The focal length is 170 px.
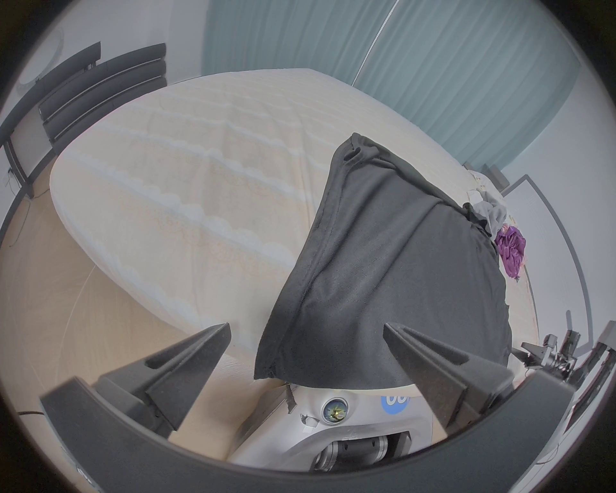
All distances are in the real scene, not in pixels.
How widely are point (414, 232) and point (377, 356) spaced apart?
17.3 cm

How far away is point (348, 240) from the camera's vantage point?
0.535 feet

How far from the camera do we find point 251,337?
4.44 inches

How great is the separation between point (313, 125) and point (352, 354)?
1.197 ft

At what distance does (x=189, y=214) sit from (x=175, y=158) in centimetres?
8.9

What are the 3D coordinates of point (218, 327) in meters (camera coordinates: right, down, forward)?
(-0.051, 0.047, 0.084)

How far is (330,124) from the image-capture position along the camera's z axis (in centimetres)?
31.4

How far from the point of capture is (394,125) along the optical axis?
0.554 m

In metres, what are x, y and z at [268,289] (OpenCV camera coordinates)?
(-0.031, 0.034, 0.127)

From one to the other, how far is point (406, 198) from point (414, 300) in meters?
0.172

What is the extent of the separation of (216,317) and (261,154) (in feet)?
0.629

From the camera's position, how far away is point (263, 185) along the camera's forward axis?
172 millimetres

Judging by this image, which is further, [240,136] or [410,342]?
[240,136]

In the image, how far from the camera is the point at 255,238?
142 millimetres

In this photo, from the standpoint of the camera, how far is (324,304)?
0.130 meters

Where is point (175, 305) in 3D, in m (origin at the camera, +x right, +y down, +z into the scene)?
(-0.103, 0.046, 0.105)

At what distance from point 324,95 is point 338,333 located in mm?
671

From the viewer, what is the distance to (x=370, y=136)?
35.6 centimetres

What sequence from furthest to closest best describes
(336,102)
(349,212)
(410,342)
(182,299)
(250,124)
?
(336,102) > (250,124) > (349,212) > (182,299) > (410,342)

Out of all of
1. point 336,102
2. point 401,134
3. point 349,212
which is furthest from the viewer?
point 401,134

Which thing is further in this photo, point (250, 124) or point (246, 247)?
point (250, 124)

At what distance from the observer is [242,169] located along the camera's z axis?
6.76 inches

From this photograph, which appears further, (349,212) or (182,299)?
(349,212)
